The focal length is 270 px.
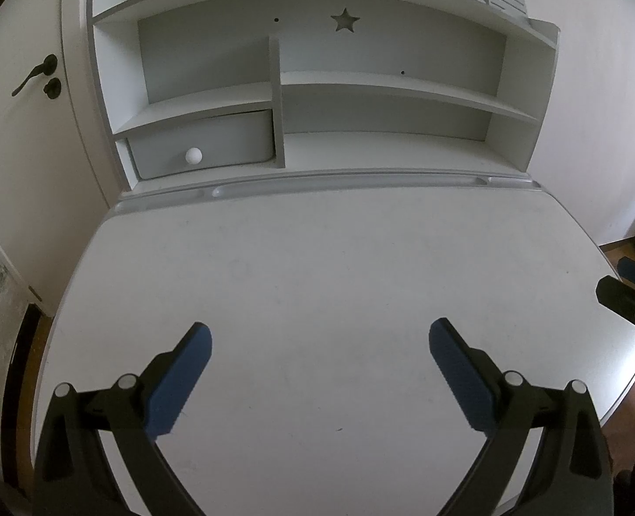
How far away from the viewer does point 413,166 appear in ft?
1.297

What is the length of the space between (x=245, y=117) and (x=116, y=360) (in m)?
0.329

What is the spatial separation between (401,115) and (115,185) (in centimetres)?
66.5

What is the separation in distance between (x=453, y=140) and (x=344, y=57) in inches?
11.44

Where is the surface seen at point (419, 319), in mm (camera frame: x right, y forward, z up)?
(86, 213, -53)

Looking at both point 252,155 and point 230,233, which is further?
point 252,155

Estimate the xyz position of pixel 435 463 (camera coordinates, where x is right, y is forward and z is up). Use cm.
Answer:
(7.9, 13.0, -14.1)

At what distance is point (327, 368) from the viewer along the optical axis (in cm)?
18.6

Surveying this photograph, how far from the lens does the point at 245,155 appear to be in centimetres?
37.1

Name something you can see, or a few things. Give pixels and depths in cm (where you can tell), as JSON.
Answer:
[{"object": "round knob", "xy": [193, 154], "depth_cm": 34.0}, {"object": "white desk", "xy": [320, 269], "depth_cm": 25.1}, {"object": "white hutch", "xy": [320, 107], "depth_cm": 44.5}, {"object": "dark handle", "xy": [34, 73]}]

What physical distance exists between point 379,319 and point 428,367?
57 millimetres

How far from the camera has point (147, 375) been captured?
6.9 centimetres

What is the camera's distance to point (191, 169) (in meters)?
0.370

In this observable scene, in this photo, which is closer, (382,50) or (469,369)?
(469,369)

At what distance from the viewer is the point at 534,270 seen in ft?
0.809

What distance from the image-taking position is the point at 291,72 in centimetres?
38.4

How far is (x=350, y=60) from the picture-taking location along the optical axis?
0.385 m

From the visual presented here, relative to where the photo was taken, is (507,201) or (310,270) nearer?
(310,270)
